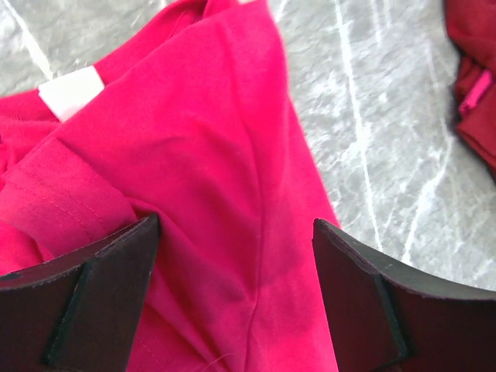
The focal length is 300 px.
[INFO] the white label approach depth from the fingertips: 4.9 cm
[INFO] the cloth at 190,139 from gripper fingertips: 5.0 cm
[INFO] the white label left-right offset relative to the gripper: left 8.2 cm
